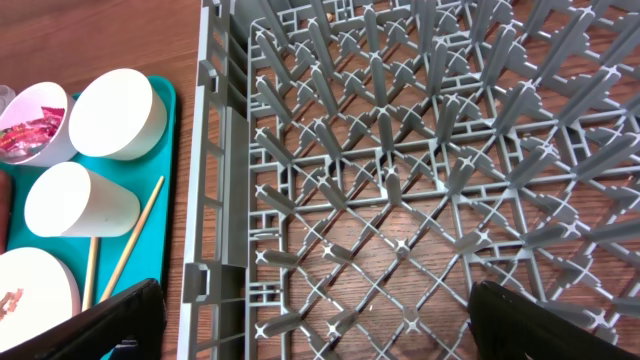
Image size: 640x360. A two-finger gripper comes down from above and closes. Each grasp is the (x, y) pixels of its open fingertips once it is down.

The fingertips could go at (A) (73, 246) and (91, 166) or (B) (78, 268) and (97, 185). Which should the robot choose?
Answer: A

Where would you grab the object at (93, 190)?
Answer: [[66, 246], [100, 166]]

